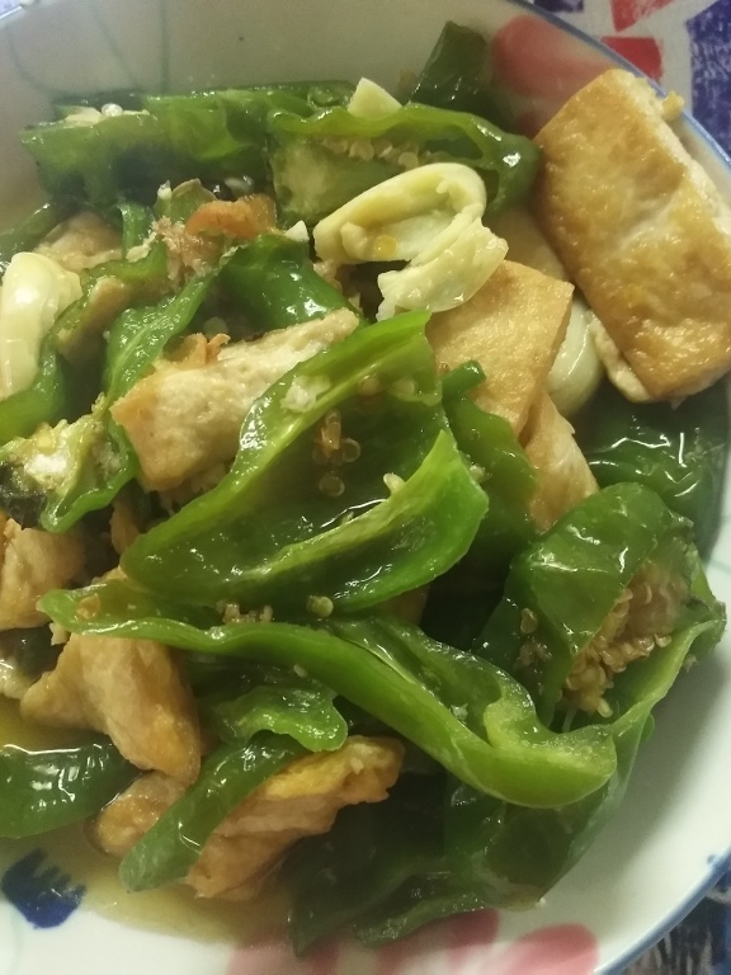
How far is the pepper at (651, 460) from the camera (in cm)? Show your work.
Edge pixels: (706, 389), (706, 557)
Real size ≈ 4.1 cm
Size in the image = 557 - 389 = 168 px
Focal length ≈ 980 px
Distance from the camera = focal length · real size / size in the image = 980 · 4.1 / 168 = 23.9 cm
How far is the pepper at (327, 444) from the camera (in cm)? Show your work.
Edge pixels: (121, 566), (452, 434)
Real size ≈ 7.9 cm
Size in the image = √((452 - 121)² + (566 - 434)²) = 356 px
Distance from the camera = focal length · real size / size in the image = 980 · 7.9 / 356 = 21.7 cm
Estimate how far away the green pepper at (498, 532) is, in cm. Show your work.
Edge pixels: (476, 363), (453, 646)
Real size ≈ 6.7 cm
Size in the image = √((476 - 453)² + (646 - 363)²) = 284 px
Distance from the camera = focal length · real size / size in the image = 980 · 6.7 / 284 = 23.1 cm
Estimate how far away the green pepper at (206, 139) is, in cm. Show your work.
Edge pixels: (21, 139), (349, 89)
Real size ≈ 8.4 cm
Size in the image = √((349 - 21)² + (139 - 89)²) = 332 px
Distance from the camera = focal length · real size / size in the image = 980 · 8.4 / 332 = 24.8 cm
